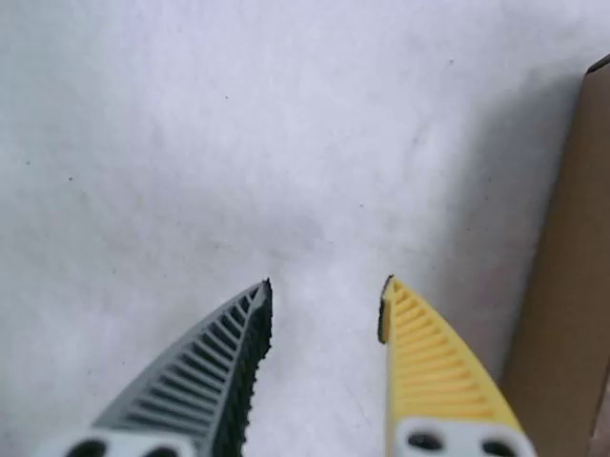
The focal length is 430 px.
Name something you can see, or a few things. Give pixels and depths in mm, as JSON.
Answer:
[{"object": "white table", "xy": [238, 143], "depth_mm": 155}]

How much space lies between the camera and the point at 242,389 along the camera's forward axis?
0.313 feet

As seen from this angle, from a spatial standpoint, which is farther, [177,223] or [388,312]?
[177,223]

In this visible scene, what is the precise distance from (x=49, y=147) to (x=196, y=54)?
0.063 m

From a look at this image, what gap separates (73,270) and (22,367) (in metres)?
0.039

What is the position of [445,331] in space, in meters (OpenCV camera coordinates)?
(0.036, 0.026, 0.109)

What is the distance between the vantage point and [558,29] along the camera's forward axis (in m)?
0.153

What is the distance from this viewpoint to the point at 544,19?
15.3cm

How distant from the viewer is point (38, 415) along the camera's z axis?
154 mm

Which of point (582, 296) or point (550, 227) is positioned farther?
point (550, 227)

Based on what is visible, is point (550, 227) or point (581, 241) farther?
point (550, 227)

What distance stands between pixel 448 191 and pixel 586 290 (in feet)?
0.176

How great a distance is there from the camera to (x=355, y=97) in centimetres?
15.4

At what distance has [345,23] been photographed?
0.154 m

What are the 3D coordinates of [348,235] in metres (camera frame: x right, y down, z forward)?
(0.016, 0.002, 0.153)

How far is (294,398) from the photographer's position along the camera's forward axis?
0.502 ft

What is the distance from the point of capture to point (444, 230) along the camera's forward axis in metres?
0.153

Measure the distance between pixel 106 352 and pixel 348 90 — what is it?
127 mm
